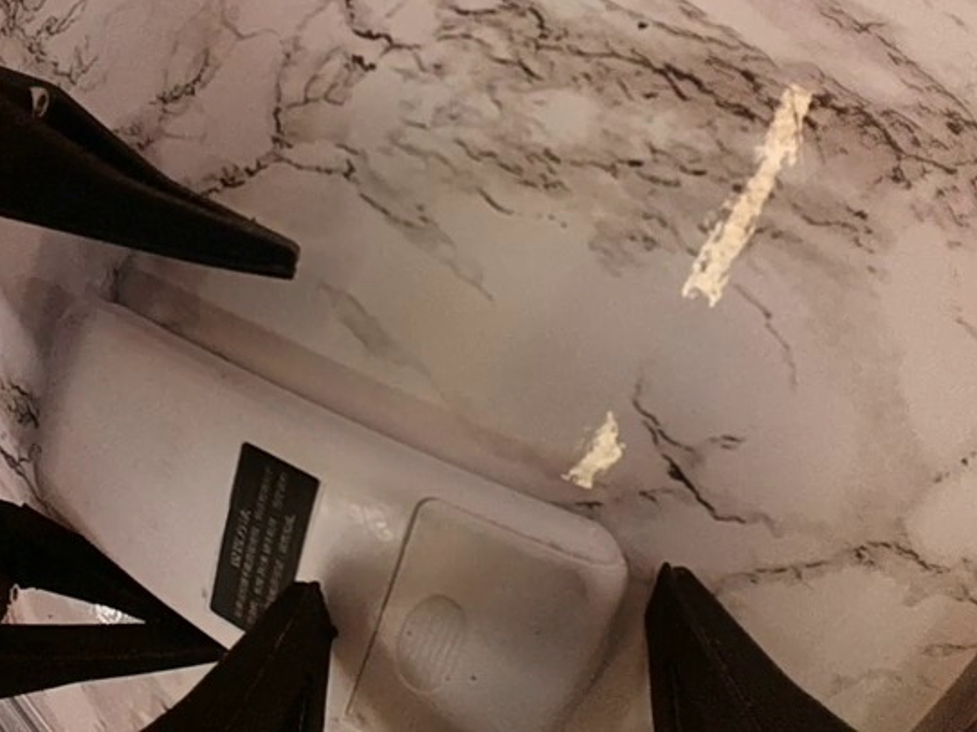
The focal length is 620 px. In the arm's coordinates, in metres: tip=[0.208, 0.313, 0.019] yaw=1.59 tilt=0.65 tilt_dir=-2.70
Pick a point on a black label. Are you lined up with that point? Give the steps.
Black label: at (269, 507)
Going straight down, the gripper lands at: (488, 606)
Offset right in the image ≈ -0.037 m
Offset up in the image ≈ 0.016 m
Image right, in the arm's axes = (cos(yaw), sin(yaw)) = (cos(1.59), sin(1.59)) = (-0.019, 1.000)
Image up, in the arm's axes = (-sin(yaw), cos(yaw)) = (-1.000, -0.019)
Move = offset right × image right + offset up × image up = -0.037 × (-0.019, 1.000) + 0.016 × (-1.000, -0.019) = (-0.015, -0.037) m
Target = tip + move = (0.208, 0.313) + (-0.015, -0.037) = (0.193, 0.276) m
Distance to move = √((-0.015)² + (-0.037)²) = 0.040 m
Lined up (within 0.02 m)? 0.040 ≥ 0.02, so no
